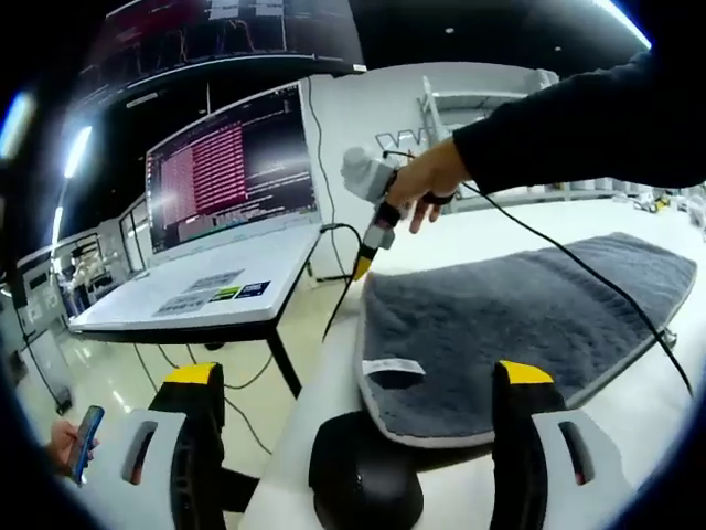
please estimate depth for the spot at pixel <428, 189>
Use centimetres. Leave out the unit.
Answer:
27.1
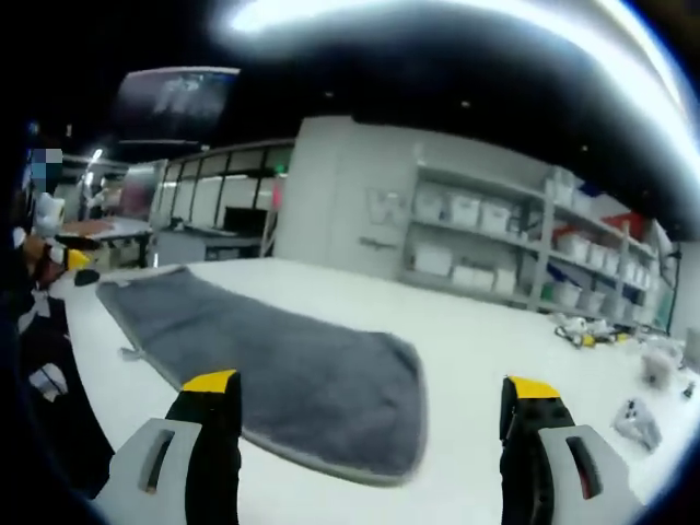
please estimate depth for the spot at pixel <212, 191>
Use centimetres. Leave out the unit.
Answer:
384.3
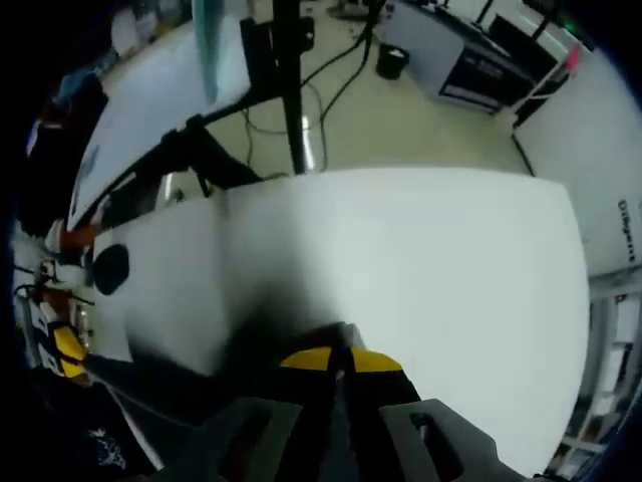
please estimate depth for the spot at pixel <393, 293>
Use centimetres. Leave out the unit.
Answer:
23.0
